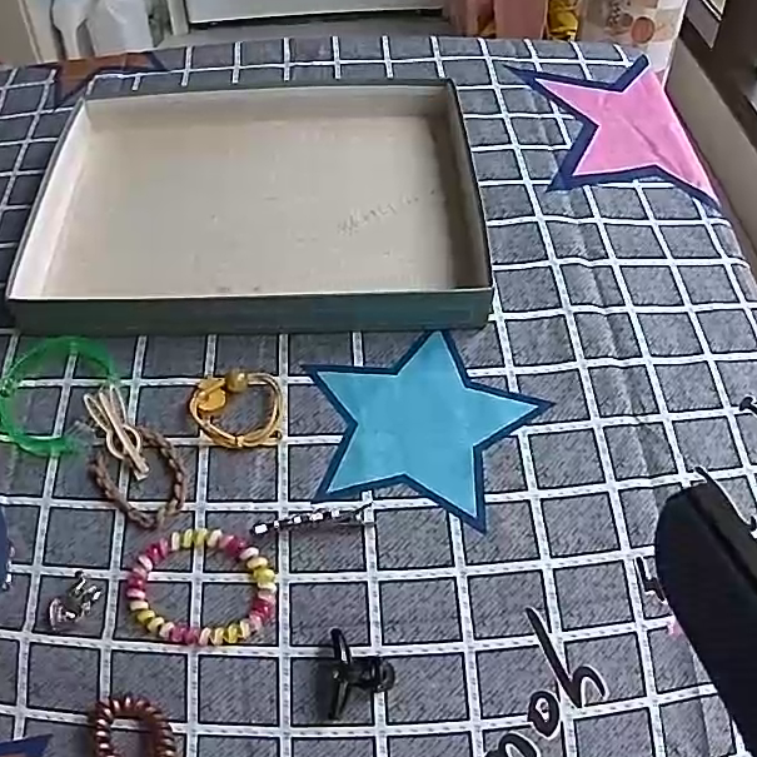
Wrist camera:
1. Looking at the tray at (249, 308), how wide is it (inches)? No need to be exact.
12in
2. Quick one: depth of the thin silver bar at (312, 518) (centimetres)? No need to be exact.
37cm
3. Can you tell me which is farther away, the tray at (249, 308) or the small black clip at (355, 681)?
the tray
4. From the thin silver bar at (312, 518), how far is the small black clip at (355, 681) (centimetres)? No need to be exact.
9cm
